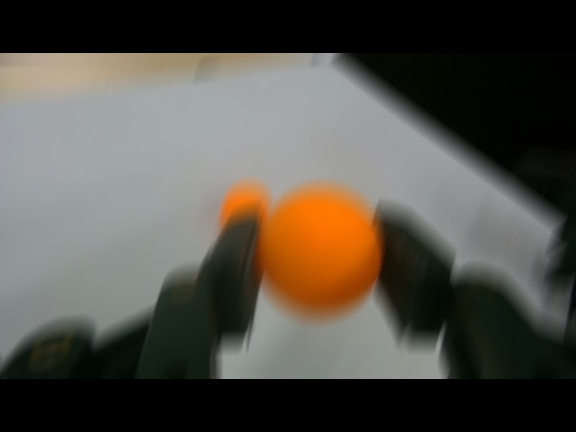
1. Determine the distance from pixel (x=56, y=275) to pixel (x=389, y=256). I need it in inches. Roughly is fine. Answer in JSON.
{"estimate_in": 8}
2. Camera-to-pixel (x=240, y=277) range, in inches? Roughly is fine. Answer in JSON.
{"estimate_in": 3}
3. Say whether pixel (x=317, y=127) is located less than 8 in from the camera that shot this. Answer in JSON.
{"estimate": false}
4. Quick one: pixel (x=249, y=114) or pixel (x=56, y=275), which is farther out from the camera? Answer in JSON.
{"estimate": "pixel (x=249, y=114)"}
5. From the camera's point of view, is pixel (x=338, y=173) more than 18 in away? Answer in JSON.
{"estimate": false}
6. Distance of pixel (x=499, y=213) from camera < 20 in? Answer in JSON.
{"estimate": true}
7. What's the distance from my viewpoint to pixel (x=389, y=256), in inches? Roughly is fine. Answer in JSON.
{"estimate_in": 3}
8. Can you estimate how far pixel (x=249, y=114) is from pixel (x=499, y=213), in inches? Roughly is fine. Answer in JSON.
{"estimate_in": 14}
